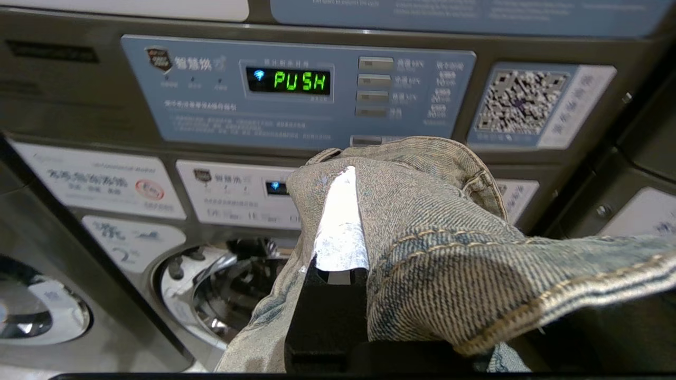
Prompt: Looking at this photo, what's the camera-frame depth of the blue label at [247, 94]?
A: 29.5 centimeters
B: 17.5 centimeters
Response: A

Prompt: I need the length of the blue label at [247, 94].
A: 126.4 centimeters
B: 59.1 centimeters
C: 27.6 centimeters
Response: C

